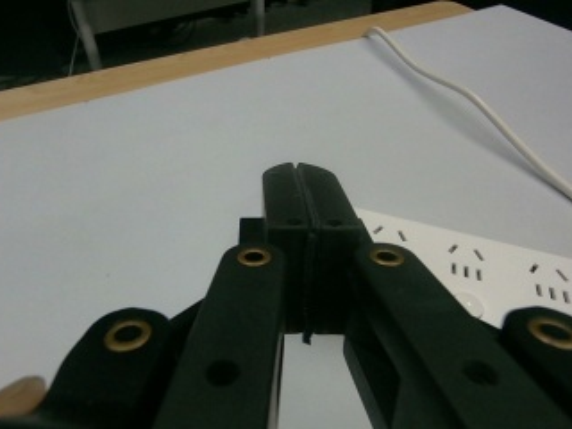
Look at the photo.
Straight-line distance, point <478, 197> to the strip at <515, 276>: 10.1 centimeters.
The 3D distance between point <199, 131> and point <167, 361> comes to 30.2 centimeters.
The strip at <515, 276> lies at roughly 20.9 centimeters from the camera.
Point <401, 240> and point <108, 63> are 187.8 centimeters apart.
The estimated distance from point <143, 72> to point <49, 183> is 20.5 centimeters.
